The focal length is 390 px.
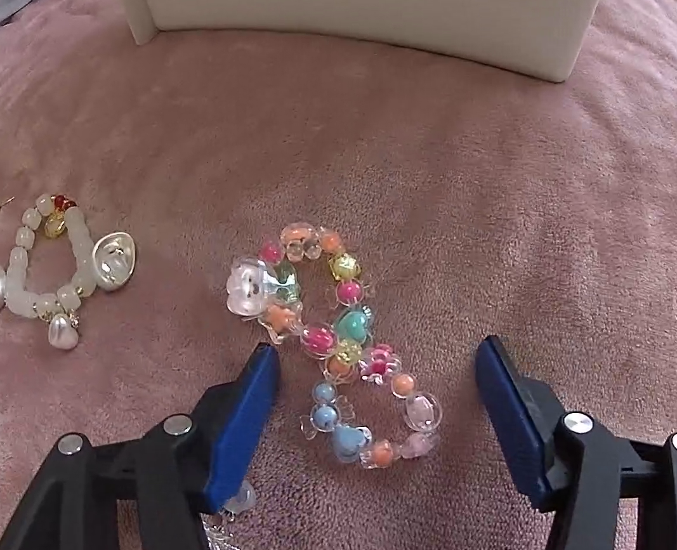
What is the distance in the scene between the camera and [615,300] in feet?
0.361

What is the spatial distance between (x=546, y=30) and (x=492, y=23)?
0.090 ft

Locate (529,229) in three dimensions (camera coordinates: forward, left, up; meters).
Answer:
(0.125, -0.067, 0.015)

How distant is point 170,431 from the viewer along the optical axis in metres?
0.078

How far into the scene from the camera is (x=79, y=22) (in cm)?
27.7

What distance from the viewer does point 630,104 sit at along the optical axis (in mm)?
151

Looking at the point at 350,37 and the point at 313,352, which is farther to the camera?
the point at 350,37

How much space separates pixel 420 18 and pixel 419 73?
0.033 metres

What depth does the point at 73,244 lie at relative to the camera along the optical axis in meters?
0.139

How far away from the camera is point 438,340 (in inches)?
4.45

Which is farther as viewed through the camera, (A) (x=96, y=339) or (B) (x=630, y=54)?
(B) (x=630, y=54)

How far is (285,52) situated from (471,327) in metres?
0.164

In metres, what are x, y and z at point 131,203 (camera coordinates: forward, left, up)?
(0.145, 0.087, 0.028)

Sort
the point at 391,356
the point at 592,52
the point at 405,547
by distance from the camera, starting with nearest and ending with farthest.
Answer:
the point at 405,547 < the point at 391,356 < the point at 592,52

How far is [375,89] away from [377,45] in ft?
0.132

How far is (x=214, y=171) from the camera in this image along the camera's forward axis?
0.483 ft

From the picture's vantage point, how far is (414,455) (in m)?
0.098

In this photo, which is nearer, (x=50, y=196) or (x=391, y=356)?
(x=391, y=356)

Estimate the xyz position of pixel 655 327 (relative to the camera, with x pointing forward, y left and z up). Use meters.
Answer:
(0.104, -0.111, -0.021)

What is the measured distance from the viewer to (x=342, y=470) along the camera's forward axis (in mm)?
98

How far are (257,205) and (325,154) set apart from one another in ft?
0.109

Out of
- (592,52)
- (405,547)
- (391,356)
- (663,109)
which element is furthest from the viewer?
(592,52)

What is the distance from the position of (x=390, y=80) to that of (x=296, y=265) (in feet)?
0.331
